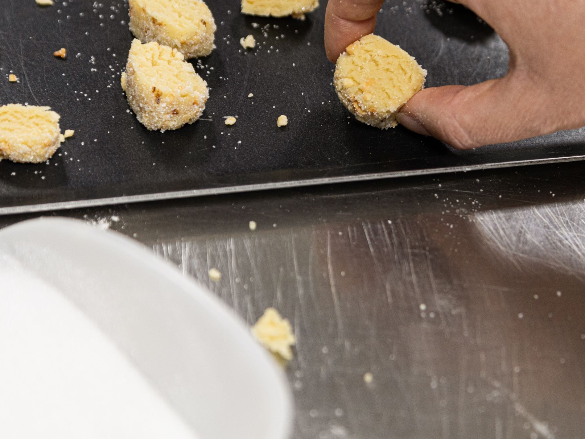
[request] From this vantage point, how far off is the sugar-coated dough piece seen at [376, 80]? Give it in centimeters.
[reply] 33.9
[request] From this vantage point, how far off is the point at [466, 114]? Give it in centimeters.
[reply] 32.0
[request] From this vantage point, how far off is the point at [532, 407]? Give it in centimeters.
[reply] 29.3
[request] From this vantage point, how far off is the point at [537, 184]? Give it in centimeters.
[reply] 33.9
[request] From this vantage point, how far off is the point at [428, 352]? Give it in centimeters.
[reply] 30.1
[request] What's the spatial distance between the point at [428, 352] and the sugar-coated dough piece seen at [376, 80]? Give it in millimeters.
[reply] 77
